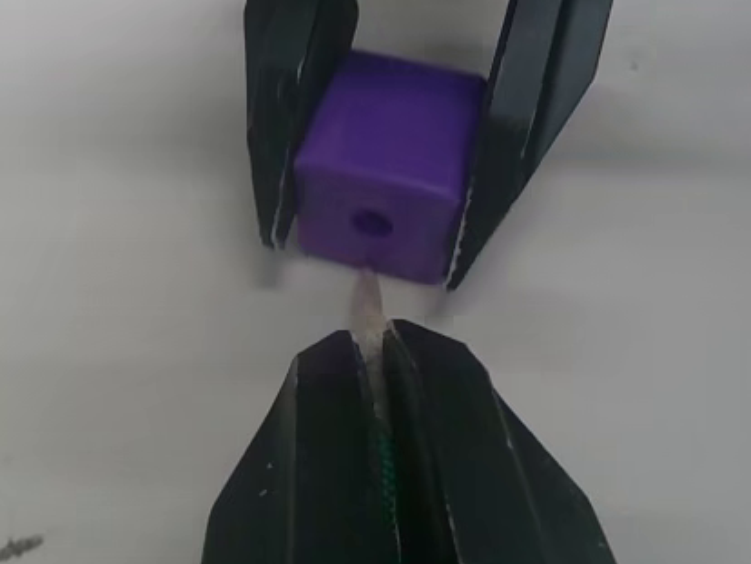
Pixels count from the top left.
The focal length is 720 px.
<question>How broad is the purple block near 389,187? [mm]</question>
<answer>about 30 mm</answer>
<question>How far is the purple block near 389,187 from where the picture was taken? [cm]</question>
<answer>about 12.8 cm</answer>
